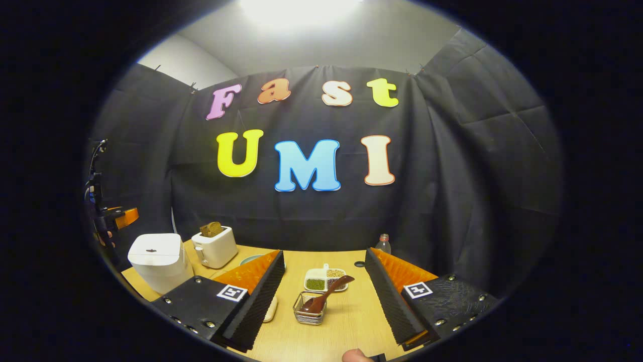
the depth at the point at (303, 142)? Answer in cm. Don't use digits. eighty-eight centimetres
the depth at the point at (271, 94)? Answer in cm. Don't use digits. eighty-nine centimetres
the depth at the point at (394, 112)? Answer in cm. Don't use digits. eighty-five centimetres
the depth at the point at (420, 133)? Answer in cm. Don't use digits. seventy-nine centimetres
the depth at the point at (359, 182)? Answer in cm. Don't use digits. eighty-seven centimetres
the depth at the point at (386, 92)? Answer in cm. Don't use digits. eighty-seven centimetres
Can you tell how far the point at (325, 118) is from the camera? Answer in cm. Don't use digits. eighty-nine centimetres
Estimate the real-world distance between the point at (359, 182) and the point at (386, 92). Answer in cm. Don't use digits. seventy-three centimetres
